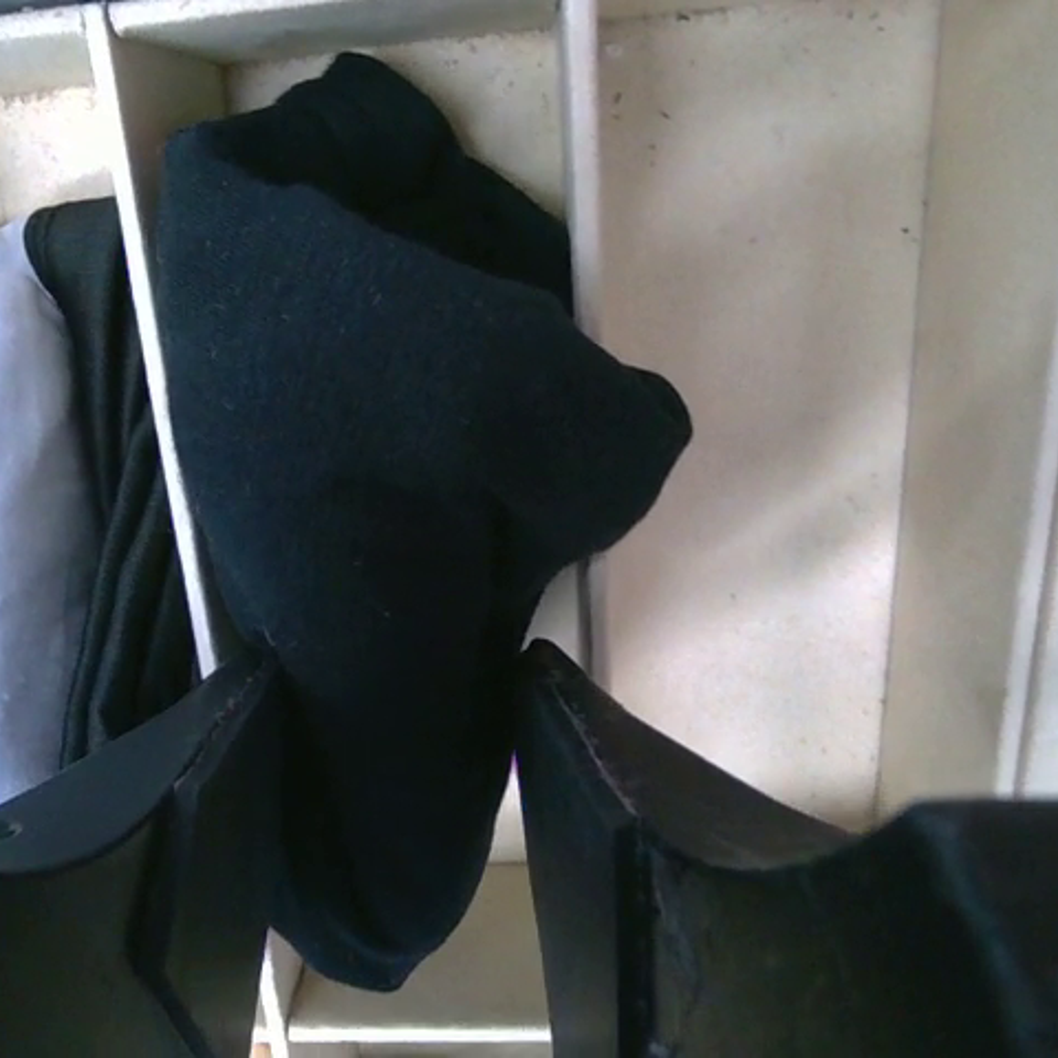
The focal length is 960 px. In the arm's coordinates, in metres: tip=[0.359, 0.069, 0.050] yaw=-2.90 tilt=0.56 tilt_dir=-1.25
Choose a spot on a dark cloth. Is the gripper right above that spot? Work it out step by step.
Dark cloth: at (426, 446)
Where the gripper would land: (399, 656)
Offset right in the picture ≈ 0.005 m
Offset up in the picture ≈ 0.040 m
Picture right, in the arm's axes = (cos(yaw), sin(yaw)) = (cos(-2.90), sin(-2.90)) = (-0.971, -0.239)
Picture up, in the arm's axes = (-sin(yaw), cos(yaw)) = (0.239, -0.971)
Move = offset right × picture right + offset up × picture up = 0.005 × (-0.971, -0.239) + 0.040 × (0.239, -0.971) = (0.005, -0.040) m
New position = tip + move = (0.359, 0.069) + (0.005, -0.040) = (0.364, 0.029) m
Length of the move = √(0.005² + (-0.040)²) = 0.040 m
Lined up (within 0.02 m)? 0.040 ≥ 0.02, so no
